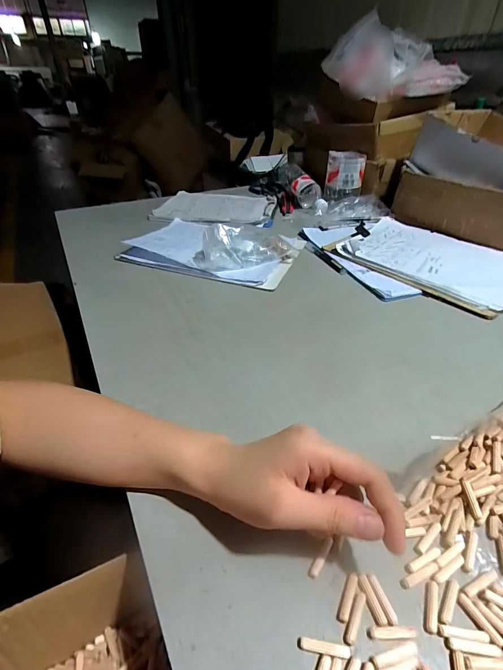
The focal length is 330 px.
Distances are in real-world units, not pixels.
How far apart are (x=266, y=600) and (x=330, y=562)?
0.05 m

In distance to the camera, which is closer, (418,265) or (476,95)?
(418,265)

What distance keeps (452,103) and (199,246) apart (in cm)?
66.4

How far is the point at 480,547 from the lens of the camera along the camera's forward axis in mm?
252

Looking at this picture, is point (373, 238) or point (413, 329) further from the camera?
point (373, 238)

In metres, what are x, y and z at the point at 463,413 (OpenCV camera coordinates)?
(0.225, 0.083, 0.353)

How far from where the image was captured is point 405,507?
0.27 m

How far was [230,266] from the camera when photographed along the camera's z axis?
608mm

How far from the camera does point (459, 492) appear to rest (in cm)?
28.0

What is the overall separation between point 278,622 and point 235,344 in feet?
0.96

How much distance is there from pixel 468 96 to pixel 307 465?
939 mm

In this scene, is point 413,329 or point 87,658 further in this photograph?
point 413,329

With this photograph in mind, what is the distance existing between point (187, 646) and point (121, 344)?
1.106 ft

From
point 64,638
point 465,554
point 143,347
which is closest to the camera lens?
point 465,554

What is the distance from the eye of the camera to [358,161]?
73.1 centimetres

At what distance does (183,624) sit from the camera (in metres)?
0.22

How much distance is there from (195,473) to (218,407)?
12.0 cm

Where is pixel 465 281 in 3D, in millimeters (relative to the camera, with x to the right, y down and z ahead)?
(352, -89, 548)

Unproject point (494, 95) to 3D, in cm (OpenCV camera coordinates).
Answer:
(53.2, -52.4, 73.0)

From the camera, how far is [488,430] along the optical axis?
1.055 ft

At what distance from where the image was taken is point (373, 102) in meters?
0.70

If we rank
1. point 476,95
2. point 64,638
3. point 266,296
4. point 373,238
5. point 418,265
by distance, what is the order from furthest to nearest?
point 476,95 → point 373,238 → point 418,265 → point 266,296 → point 64,638

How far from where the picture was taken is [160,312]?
1.663 feet
